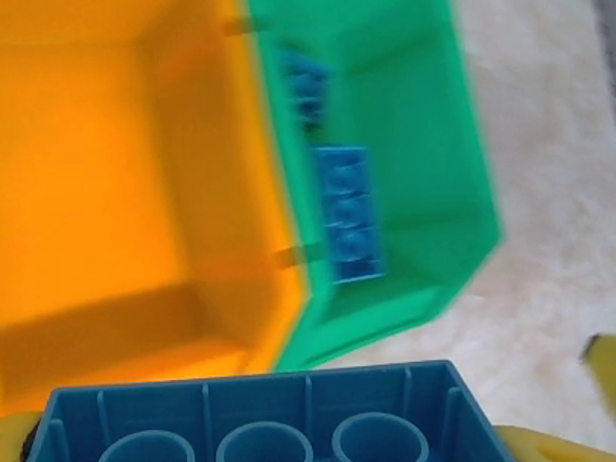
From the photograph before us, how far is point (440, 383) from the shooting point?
0.315 feet

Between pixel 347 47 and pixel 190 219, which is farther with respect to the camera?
pixel 347 47

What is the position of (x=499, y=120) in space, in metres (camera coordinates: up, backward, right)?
(0.079, -0.437, 0.136)

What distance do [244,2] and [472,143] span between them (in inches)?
5.22

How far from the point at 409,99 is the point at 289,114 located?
0.109m

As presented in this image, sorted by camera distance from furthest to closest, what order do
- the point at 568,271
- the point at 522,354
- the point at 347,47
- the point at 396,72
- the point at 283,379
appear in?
the point at 568,271
the point at 522,354
the point at 347,47
the point at 396,72
the point at 283,379

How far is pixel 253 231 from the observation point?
0.753 feet

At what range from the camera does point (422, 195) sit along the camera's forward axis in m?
0.323

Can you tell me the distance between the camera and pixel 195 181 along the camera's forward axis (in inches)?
10.23

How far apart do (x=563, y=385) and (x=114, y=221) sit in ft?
1.154

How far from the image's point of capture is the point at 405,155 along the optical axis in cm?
32.6

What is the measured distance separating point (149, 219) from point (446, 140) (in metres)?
0.150

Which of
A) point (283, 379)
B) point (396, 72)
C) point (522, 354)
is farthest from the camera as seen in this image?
point (522, 354)

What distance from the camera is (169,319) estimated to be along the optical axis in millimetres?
271

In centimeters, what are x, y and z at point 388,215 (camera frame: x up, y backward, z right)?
(0.9, -34.3, 4.5)

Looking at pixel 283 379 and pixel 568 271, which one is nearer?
pixel 283 379

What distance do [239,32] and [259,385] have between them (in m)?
0.163

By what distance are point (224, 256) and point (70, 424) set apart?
0.540ft

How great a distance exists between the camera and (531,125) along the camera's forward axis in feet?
1.506

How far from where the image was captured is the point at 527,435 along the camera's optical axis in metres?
0.088

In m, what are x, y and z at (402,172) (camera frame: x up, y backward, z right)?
(0.032, -0.330, 0.051)

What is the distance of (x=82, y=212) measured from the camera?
0.253m

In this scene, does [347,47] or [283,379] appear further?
[347,47]
